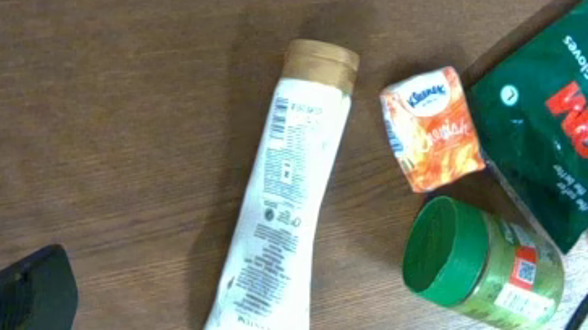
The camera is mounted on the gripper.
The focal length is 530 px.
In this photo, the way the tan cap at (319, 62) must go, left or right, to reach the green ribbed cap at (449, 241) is right.
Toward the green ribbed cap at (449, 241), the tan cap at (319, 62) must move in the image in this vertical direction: down.
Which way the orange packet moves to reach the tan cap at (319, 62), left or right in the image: left.
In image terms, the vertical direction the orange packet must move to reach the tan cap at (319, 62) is up.
